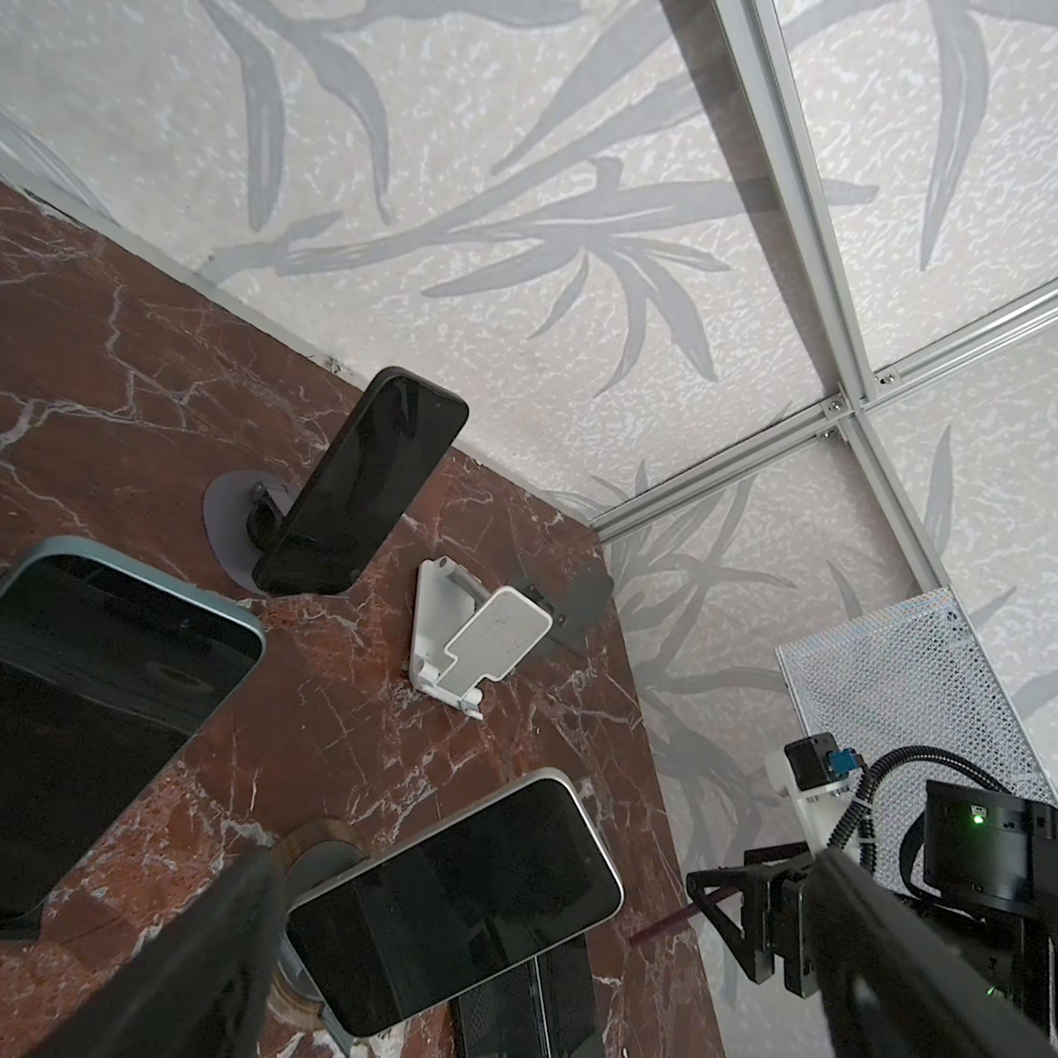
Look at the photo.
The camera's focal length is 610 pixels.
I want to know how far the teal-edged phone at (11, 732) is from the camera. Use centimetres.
18.2 cm.
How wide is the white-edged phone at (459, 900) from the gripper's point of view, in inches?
2.8 in.
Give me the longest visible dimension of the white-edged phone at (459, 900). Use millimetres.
144 mm.
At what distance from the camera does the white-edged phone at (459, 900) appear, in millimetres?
273 mm.
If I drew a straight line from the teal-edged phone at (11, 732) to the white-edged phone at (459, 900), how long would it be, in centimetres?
18.0 cm.
